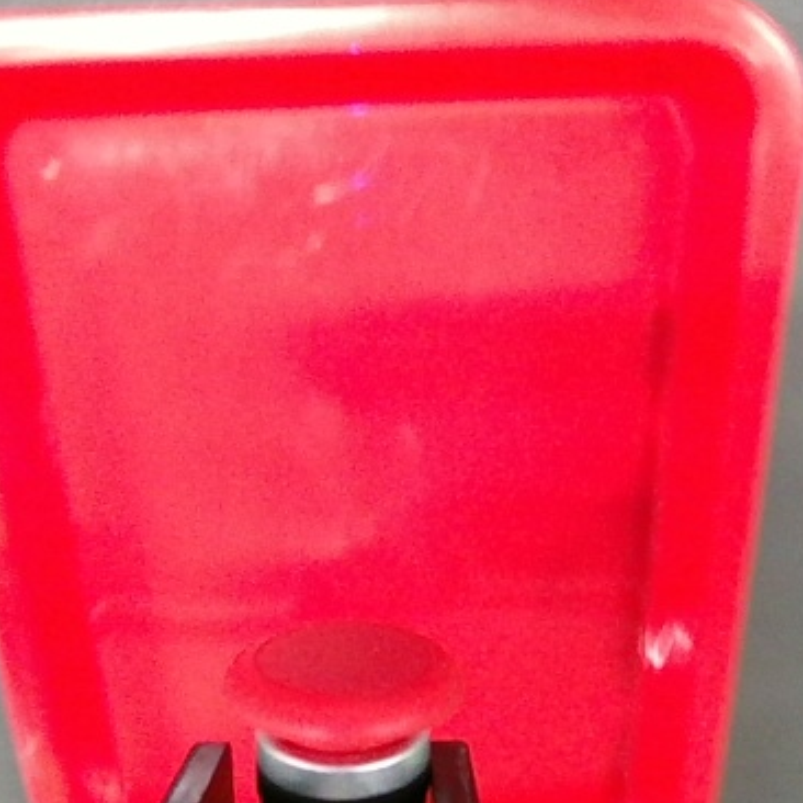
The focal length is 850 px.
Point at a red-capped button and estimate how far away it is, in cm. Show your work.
Pixel: (338, 705)
Edges: (227, 687), (455, 687)
Span in pixels = 455 - 227 = 228 px
Real span: about 3.6 cm
Distance from the camera = focal length * real span / span in pixels = 850 * 3.6 / 228 = 13.4 cm
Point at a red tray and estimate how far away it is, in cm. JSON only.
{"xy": [336, 365], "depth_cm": 29.4}
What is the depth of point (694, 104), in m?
0.254
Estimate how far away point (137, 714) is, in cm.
34.9
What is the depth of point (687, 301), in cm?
28.0
